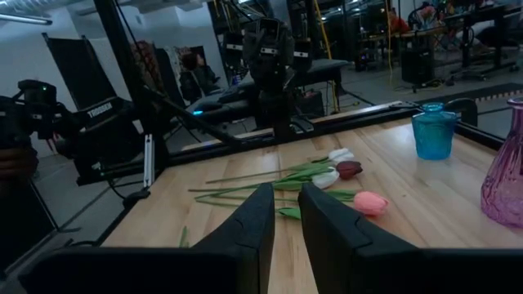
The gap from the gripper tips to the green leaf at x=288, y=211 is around 12.9 in.
